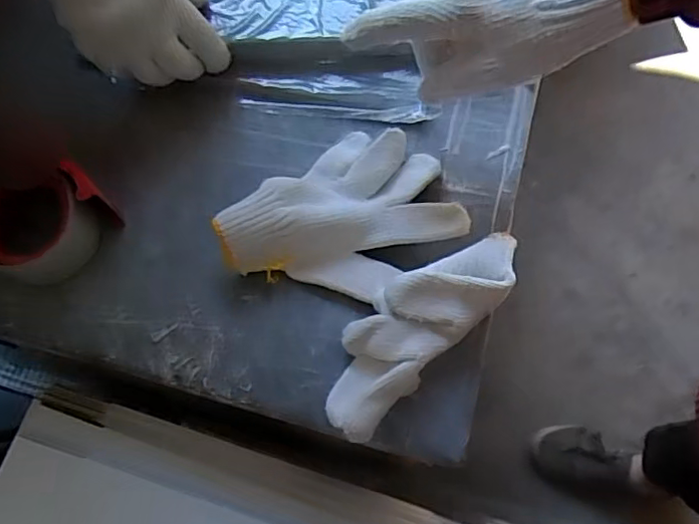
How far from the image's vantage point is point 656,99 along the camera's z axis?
1107mm

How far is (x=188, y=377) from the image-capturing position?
1.362 ft

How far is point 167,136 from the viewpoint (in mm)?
476

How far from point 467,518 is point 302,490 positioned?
37.6 cm

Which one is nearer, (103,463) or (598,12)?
(598,12)

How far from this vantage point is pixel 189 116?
480mm

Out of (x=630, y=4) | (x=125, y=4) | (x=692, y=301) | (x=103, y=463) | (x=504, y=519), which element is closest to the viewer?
(x=630, y=4)

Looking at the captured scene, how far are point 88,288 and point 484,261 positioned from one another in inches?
11.69

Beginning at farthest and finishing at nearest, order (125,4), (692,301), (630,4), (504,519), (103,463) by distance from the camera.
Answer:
1. (692,301)
2. (504,519)
3. (103,463)
4. (125,4)
5. (630,4)

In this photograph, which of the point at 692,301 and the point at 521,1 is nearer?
the point at 521,1

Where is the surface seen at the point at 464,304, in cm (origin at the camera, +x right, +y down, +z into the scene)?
(7.7, 2.8, 38.1)

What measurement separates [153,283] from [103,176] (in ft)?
0.316

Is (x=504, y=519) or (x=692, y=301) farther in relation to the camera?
(x=692, y=301)

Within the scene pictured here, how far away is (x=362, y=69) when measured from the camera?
1.542 feet

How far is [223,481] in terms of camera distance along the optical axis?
1.558ft

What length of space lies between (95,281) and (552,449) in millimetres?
768

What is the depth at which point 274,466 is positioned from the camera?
0.500 meters

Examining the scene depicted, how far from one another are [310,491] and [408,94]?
342mm

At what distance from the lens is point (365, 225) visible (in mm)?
417

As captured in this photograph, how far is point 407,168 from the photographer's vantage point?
45.0 centimetres

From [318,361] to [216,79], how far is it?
0.818 feet

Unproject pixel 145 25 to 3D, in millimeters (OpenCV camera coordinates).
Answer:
(-148, -171, 413)

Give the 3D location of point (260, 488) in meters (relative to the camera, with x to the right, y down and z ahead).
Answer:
(-0.074, 0.190, 0.479)
